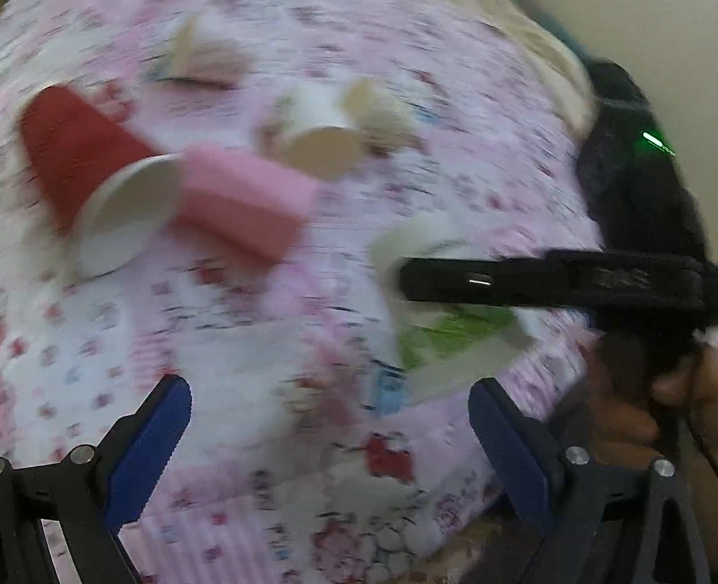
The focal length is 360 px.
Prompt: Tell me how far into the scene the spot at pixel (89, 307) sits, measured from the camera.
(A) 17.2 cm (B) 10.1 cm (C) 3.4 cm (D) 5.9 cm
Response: (A)

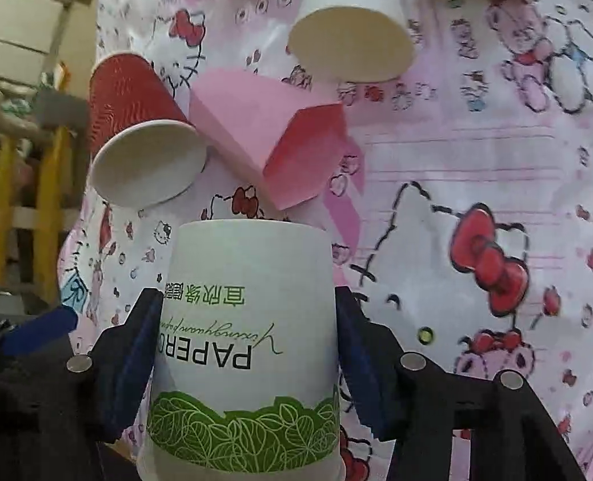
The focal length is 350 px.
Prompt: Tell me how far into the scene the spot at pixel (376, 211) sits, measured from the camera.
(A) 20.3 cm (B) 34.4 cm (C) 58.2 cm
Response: (A)

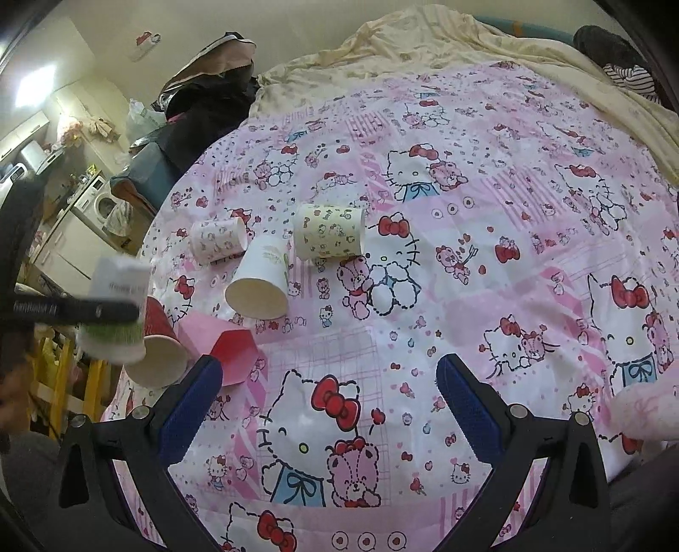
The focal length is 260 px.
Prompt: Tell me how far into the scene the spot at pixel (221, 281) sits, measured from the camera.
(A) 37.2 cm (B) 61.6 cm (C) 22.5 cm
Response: (A)

